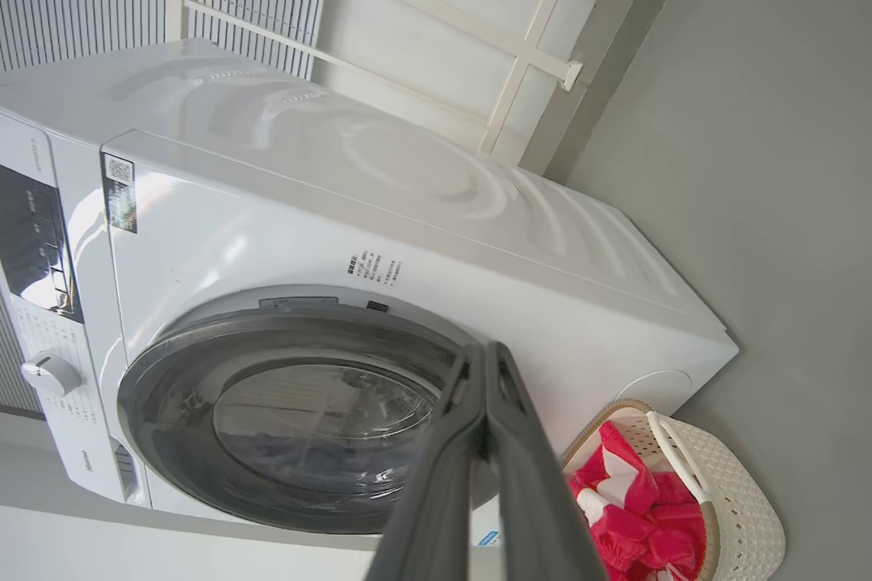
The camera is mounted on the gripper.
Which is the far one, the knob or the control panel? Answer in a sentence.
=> The knob, it's more distant.
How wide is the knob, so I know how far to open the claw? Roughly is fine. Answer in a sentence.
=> It measures about 2 in.
